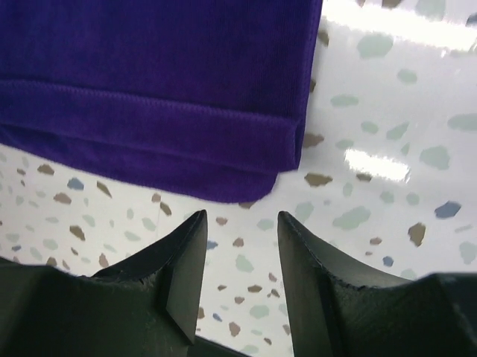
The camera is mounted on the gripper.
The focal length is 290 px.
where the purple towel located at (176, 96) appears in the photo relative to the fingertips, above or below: above
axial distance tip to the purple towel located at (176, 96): 9.7 cm
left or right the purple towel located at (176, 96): left
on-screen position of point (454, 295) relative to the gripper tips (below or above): below
